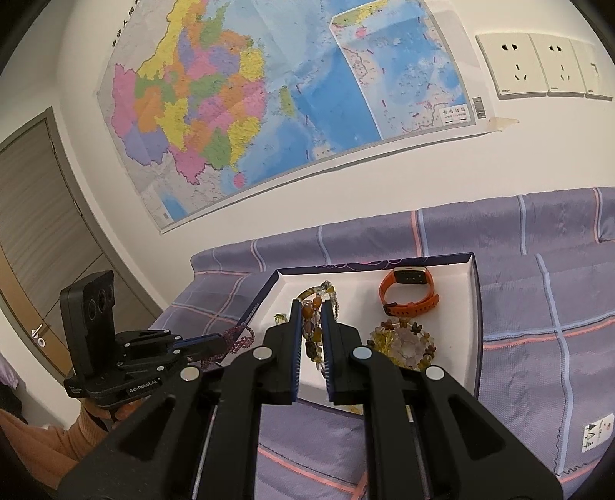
Does the point at (x=130, y=200) lie beyond 40 cm of the camera? Return a boolean.
Answer:
True
I'm trying to figure out how much farther back the point at (x=372, y=214) is than the box at (x=474, y=307). Any idea? Measure in cm.
Answer:
17.4 cm.
How far is the point at (x=227, y=130) from where the picture was taken? Measure in cm.
Answer:
37.1 cm.
So how far away from us is the point at (x=201, y=117) in this picture? Measure in cm.
Answer:
37.1 cm.
For this image, determine the depth of the point at (x=321, y=213). Measure in cm.
Answer:
41.0 cm.
